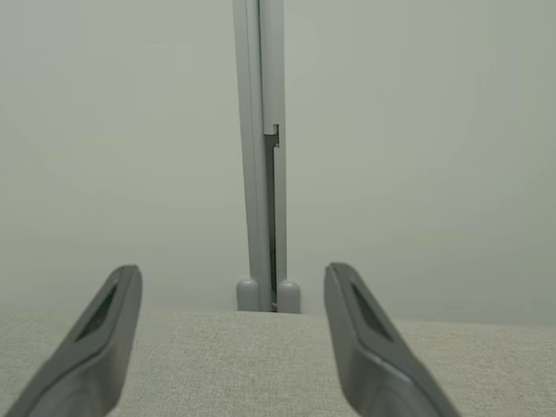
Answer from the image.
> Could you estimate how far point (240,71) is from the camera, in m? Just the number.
0.672
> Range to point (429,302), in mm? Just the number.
748
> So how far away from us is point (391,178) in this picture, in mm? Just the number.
696
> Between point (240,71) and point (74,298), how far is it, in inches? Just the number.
20.5
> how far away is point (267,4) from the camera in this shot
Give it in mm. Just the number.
643
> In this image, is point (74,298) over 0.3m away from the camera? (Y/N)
Y
